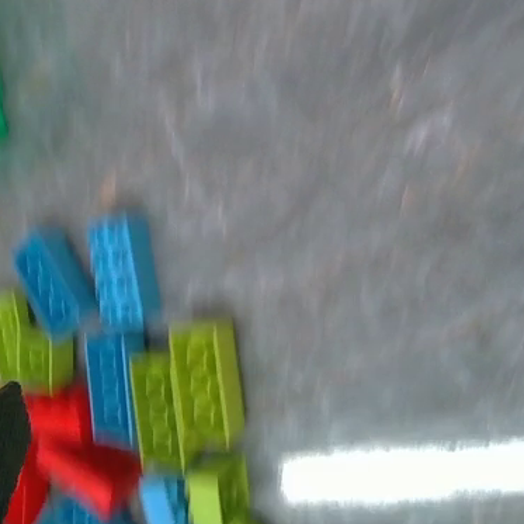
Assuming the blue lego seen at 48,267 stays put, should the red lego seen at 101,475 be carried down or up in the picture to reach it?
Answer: up
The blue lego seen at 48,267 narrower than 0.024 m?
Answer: nope
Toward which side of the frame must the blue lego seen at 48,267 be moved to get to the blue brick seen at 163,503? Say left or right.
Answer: right
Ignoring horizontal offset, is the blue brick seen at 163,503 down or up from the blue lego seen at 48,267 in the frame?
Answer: down
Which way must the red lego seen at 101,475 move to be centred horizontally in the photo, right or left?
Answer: right
